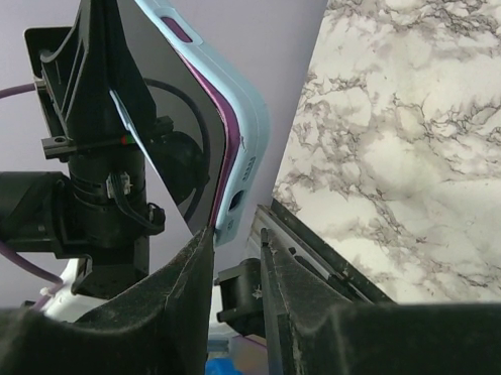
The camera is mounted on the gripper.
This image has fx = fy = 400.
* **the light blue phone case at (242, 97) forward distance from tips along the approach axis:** 1.4 centimetres
